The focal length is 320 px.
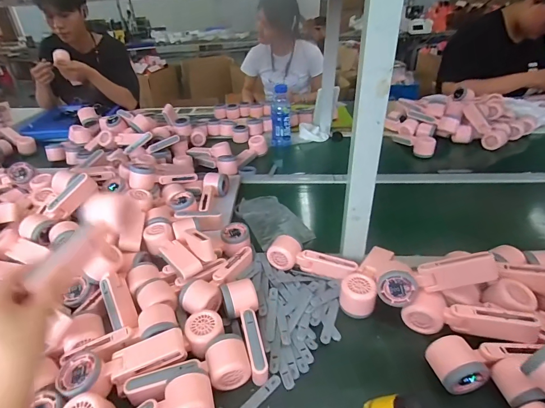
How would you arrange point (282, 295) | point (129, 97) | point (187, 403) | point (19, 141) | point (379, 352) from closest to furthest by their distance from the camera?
point (187, 403)
point (379, 352)
point (282, 295)
point (19, 141)
point (129, 97)

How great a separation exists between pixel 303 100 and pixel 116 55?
950 mm

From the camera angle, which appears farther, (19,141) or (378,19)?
(19,141)

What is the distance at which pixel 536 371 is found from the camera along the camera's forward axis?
0.398 metres

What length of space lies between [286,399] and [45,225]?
0.528 meters

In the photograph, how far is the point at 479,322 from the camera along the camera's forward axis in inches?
19.37

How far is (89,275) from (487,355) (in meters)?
0.615

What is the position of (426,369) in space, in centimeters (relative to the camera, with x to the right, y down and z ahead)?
(21.4, 23.3, 47.0)

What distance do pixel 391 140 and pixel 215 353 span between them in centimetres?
97.2

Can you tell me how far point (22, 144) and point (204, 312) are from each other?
3.430ft

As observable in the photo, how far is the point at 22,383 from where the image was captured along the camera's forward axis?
281 millimetres

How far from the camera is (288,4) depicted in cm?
144.9

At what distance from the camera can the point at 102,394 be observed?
42.5 cm

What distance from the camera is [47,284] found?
0.337 metres

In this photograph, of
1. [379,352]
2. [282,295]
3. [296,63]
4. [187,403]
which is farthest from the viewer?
[296,63]

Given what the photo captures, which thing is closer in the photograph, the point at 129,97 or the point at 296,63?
the point at 129,97

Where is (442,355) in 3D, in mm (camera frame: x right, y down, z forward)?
(233, 209, 464)

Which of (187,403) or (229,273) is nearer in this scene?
(187,403)

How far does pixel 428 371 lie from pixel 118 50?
170.9 centimetres

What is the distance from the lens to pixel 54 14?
1261mm

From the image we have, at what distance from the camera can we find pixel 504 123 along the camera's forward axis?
3.777 feet

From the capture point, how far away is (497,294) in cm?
53.6

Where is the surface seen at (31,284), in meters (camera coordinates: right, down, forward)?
(-0.257, 0.086, 0.329)
